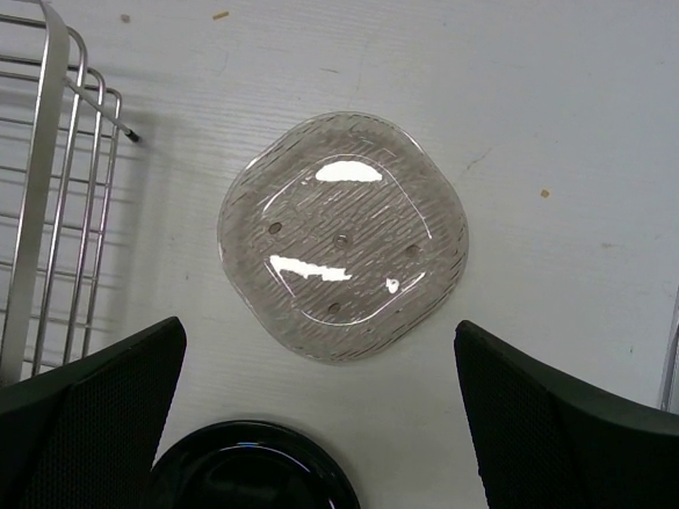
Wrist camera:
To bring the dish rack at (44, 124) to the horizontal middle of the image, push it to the right.
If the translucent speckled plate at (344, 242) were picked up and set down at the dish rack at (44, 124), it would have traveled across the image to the left.
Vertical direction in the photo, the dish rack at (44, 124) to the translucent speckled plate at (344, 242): down.
